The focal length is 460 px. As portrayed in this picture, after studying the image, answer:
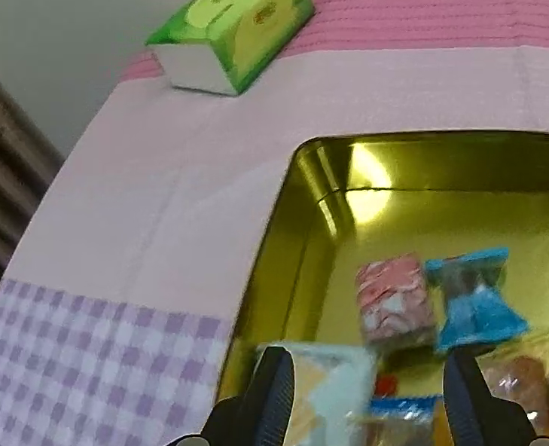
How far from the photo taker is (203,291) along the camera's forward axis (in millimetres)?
268

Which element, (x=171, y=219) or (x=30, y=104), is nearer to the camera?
(x=171, y=219)

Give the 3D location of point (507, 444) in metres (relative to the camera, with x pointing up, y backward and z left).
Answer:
(-0.041, -0.070, -0.041)

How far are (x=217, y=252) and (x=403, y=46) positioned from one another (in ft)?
0.71

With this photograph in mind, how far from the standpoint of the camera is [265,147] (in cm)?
32.2

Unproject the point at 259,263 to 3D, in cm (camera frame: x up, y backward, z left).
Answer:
(-1.8, -20.7, 0.7)

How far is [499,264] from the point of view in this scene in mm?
195

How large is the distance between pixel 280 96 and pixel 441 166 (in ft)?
0.54

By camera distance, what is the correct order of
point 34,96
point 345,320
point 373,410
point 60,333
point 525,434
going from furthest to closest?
1. point 34,96
2. point 60,333
3. point 345,320
4. point 373,410
5. point 525,434

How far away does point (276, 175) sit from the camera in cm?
30.1

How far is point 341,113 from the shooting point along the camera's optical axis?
31.6cm

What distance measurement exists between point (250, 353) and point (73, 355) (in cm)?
15.3

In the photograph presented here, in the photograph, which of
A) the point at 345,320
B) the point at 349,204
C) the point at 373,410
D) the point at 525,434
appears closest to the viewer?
the point at 525,434

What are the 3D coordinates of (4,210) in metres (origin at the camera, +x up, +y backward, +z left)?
(0.030, -0.863, 0.575)

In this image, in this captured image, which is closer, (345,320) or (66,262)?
(345,320)

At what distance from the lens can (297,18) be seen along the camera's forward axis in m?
0.40

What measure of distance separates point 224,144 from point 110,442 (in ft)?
0.72

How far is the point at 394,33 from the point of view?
0.35 meters

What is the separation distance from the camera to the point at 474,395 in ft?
0.28

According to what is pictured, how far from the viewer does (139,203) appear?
33.9cm

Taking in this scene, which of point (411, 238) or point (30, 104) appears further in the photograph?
point (30, 104)

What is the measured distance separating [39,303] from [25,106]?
693mm

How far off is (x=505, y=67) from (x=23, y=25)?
725 mm
